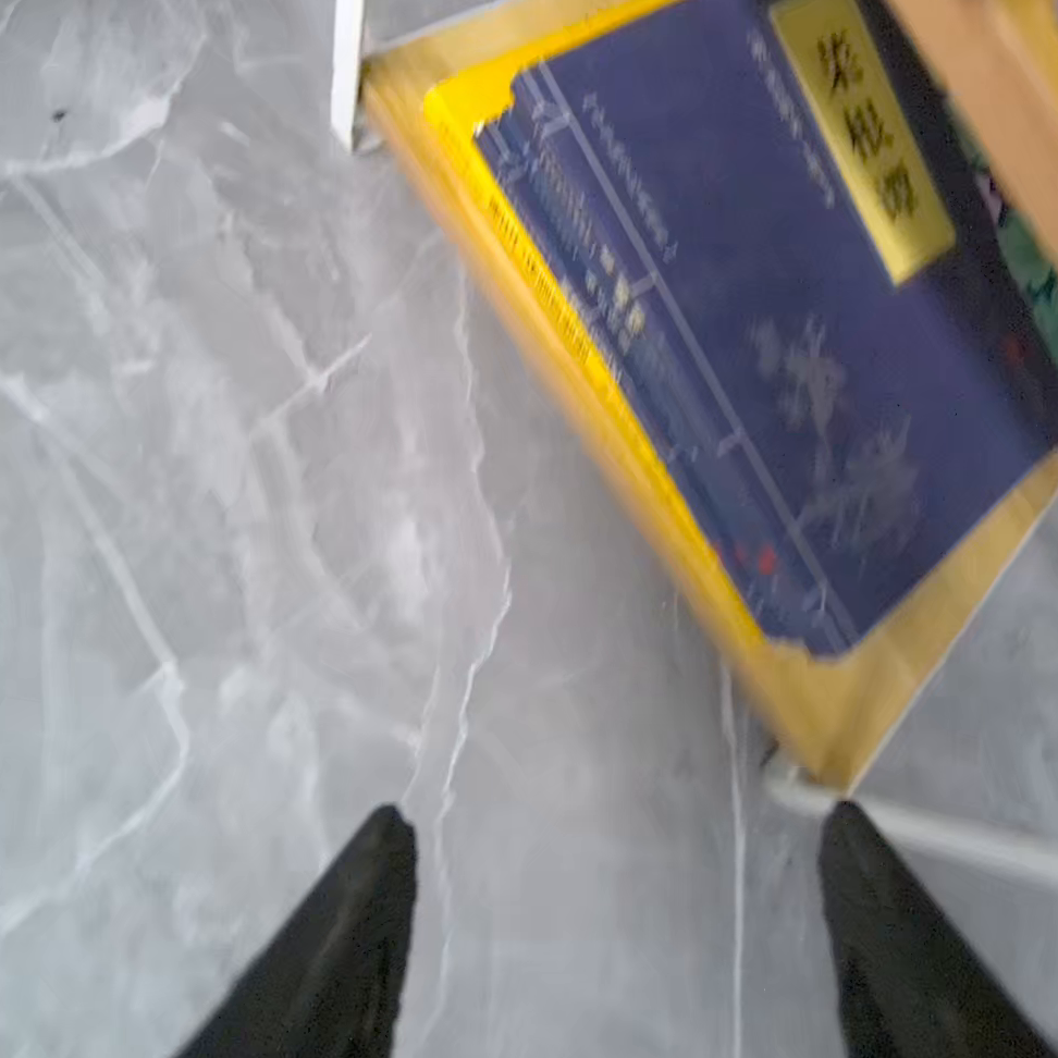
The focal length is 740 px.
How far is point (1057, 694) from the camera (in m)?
0.365
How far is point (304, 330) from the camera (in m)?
0.254
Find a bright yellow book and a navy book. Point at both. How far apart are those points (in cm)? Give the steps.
Bright yellow book: pixel (462, 110), depth ≈ 24.4 cm
Navy book: pixel (761, 333), depth ≈ 23.5 cm
Difference in the image plane ≈ 12.0 cm
Depth difference = 24.4 − 23.5 = 0.9 cm
Straight-line distance = √(difference in the image plane² + depth difference²) = √(12.0² + 0.9²) = 12.0 cm
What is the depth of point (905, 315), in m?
0.256
